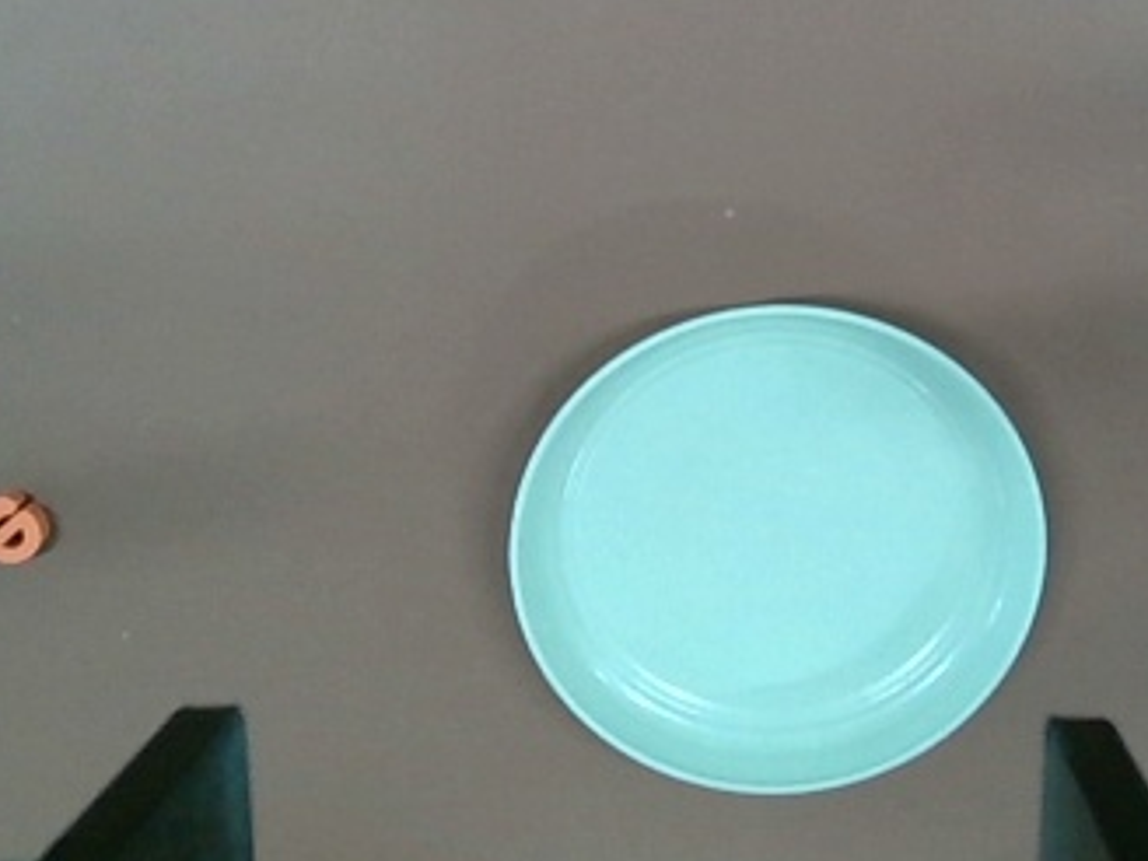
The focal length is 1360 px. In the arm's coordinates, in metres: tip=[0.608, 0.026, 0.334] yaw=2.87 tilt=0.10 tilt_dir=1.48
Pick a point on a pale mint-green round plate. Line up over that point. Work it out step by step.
Pale mint-green round plate: at (782, 537)
Going straight down, the gripper lands at: (689, 218)
Error right in the image ≈ 0.033 m
Error up in the image ≈ -0.125 m
Image right, in the arm's axes = (cos(yaw), sin(yaw)) = (cos(2.87), sin(2.87)) = (-0.963, 0.268)
Image up, in the arm's axes = (-sin(yaw), cos(yaw)) = (-0.268, -0.963)
Move = error right * image right + error up * image up = 0.033 * (-0.963, 0.268) + (-0.125) * (-0.268, -0.963) = (0.002, 0.129) m
New position = tip + move = (0.608, 0.026) + (0.002, 0.129) = (0.610, 0.155) m
Distance to move = sqrt(0.002^2 + 0.129^2) = 0.129 m
Lined up before the move (within 0.02 m)? 0.129 >= 0.02, so no
